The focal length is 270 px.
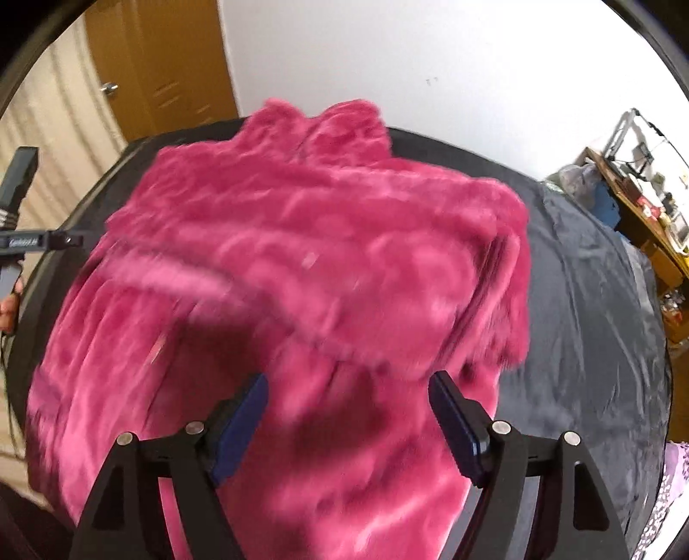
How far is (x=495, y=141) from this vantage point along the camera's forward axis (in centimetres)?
103.2

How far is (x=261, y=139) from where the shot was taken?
24.3cm

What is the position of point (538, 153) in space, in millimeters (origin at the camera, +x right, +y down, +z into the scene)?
(1023, -783, 958)

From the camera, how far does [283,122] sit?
24.6 cm

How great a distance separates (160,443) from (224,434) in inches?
0.93

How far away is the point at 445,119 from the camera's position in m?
1.04

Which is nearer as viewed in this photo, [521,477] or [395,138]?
[521,477]

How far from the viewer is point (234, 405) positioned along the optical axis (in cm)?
8.3

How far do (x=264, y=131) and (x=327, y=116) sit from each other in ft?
0.25

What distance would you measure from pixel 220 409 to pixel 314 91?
155.2cm

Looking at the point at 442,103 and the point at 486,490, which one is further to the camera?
the point at 442,103

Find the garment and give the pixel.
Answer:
(323, 259)

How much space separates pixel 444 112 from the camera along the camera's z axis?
101.0cm

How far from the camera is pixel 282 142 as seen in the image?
244 millimetres

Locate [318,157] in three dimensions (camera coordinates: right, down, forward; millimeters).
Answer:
(-28, -147, 242)

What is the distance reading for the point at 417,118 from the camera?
1.09 m

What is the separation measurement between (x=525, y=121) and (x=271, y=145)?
1358 millimetres

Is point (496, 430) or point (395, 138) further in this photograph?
point (395, 138)
